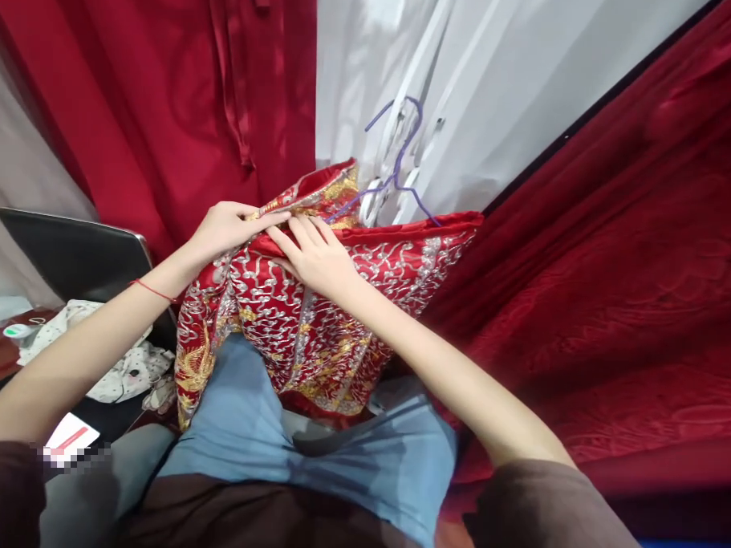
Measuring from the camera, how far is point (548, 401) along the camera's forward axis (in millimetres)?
364

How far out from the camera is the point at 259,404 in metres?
0.464

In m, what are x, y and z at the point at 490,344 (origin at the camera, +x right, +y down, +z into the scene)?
(0.175, 0.139, 0.448)

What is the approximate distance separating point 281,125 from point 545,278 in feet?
1.660

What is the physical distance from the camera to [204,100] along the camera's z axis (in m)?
0.305

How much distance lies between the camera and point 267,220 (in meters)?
0.280

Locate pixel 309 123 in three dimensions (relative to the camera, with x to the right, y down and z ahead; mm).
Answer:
(-109, -383, 470)

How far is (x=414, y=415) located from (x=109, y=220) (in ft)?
2.462

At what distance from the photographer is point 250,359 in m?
0.529

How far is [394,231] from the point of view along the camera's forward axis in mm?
382

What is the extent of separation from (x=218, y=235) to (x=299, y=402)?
954 millimetres

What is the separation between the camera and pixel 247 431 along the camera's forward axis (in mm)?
402

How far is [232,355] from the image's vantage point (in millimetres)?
498

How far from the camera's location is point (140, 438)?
0.342m

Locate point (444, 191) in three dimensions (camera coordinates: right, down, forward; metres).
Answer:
(0.167, -0.251, 0.652)

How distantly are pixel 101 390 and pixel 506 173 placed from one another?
3.379ft

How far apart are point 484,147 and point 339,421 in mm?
1136

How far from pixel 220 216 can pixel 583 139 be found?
0.495 m
